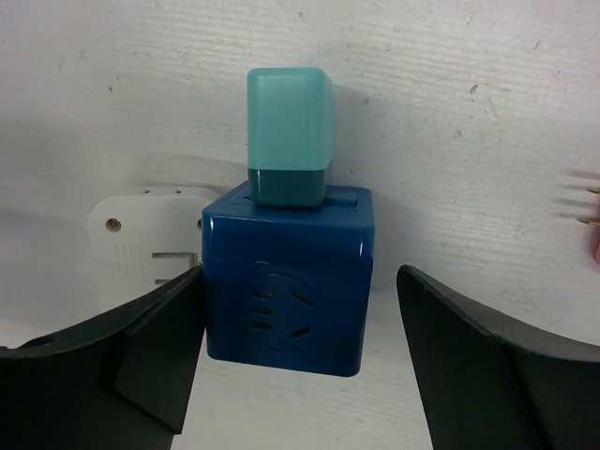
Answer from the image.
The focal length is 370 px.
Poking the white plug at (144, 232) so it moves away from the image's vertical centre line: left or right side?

right

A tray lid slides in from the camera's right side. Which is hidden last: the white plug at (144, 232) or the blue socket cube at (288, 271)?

the white plug

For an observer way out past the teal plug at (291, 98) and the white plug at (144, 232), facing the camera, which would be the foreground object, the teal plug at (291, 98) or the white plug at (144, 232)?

the white plug

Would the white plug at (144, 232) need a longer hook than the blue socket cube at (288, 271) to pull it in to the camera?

yes

